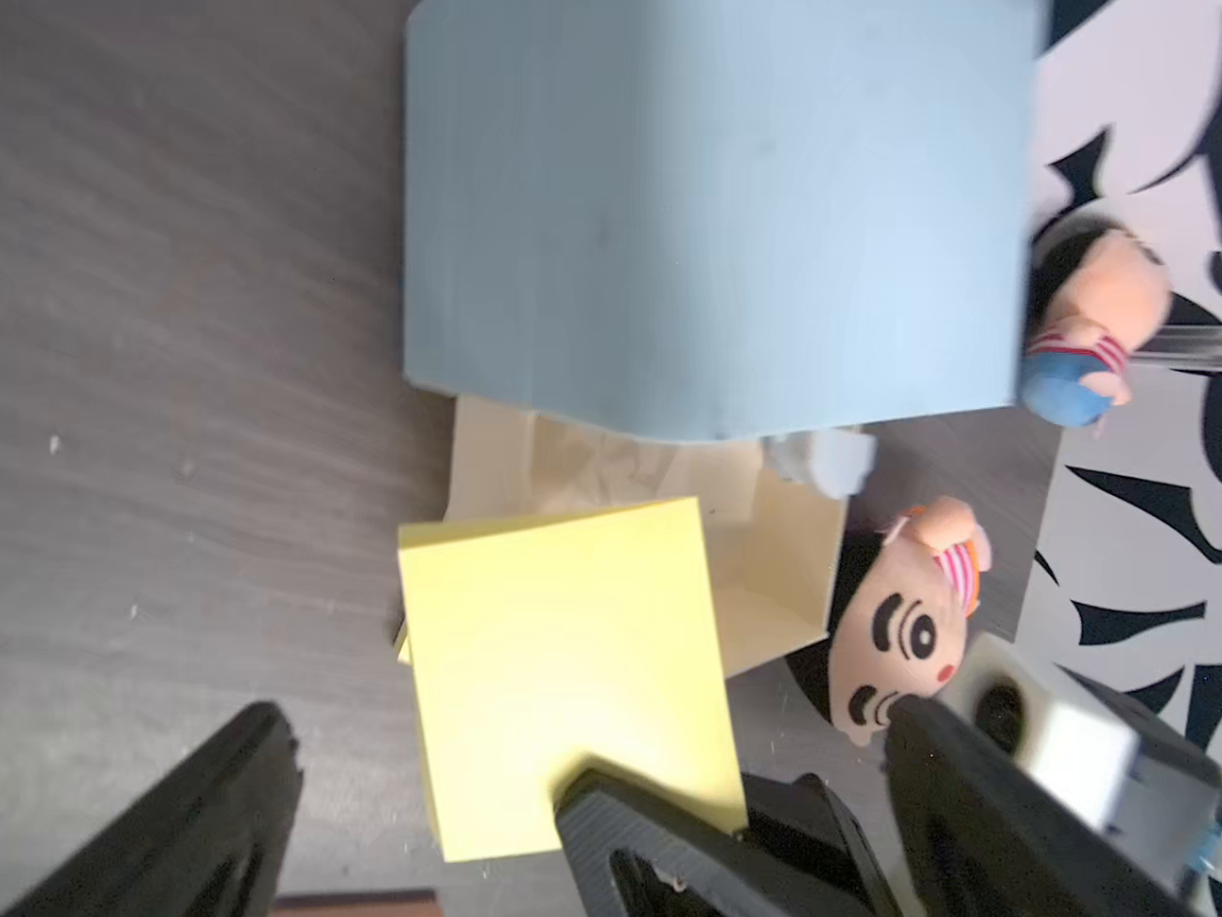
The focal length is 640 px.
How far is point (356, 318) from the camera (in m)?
0.25
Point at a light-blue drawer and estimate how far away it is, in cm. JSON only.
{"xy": [716, 177], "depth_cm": 12.8}
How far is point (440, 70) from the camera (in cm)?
22.0
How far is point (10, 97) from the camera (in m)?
0.19
